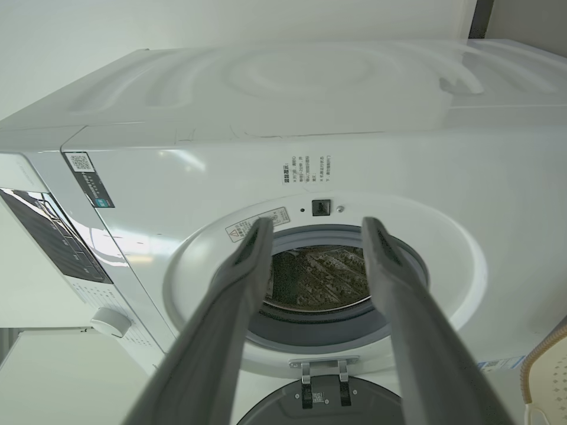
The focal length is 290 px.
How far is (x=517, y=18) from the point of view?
1.905ft

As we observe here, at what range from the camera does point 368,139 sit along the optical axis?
10.39 inches

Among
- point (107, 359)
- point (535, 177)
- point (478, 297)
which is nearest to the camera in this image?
point (535, 177)

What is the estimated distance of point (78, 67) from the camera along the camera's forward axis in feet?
2.546

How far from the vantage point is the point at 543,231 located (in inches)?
13.13

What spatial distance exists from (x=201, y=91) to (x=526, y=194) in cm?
42.0

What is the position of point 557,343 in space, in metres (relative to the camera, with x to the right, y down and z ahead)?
(0.400, 0.194, 0.374)

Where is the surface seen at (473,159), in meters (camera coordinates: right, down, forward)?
(0.191, -0.054, 0.272)

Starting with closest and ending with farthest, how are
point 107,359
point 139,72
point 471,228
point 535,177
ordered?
point 535,177 → point 471,228 → point 139,72 → point 107,359

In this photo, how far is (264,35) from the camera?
2.420 ft

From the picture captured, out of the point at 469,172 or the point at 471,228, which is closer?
the point at 469,172

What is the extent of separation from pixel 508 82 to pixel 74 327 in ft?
6.279

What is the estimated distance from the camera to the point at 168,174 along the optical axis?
0.296 metres

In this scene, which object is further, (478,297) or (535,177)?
(478,297)

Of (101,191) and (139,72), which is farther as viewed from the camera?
(139,72)

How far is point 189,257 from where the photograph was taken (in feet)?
1.289

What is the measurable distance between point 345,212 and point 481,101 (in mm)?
200

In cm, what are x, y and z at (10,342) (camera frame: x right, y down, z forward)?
(-139.9, 66.7, 156.9)

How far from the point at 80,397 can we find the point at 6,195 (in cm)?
133.0

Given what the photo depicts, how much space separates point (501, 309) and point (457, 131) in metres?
0.365

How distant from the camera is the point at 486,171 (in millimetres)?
281

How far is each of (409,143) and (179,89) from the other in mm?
312

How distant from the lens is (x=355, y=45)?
62.4 cm
